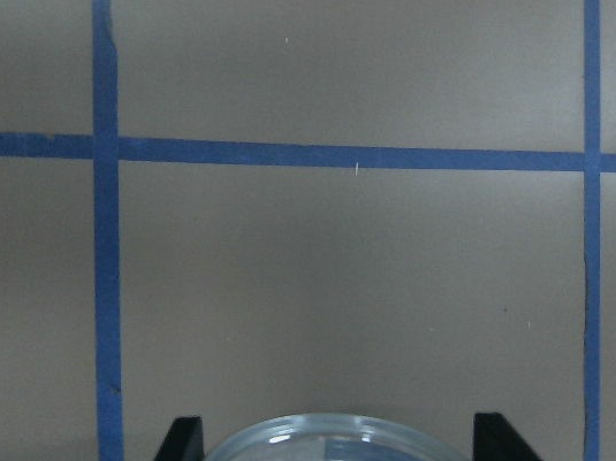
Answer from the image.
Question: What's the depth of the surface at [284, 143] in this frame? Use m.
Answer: Approximately 0.24 metres.

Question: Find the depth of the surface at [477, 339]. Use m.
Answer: Approximately 0.26 metres.

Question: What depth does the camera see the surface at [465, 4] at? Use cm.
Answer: Approximately 26 centimetres.

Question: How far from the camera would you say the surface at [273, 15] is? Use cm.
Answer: Approximately 24 centimetres.

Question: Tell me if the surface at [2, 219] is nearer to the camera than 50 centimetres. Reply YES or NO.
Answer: YES.

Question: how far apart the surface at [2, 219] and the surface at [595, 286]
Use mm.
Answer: Approximately 281 millimetres.

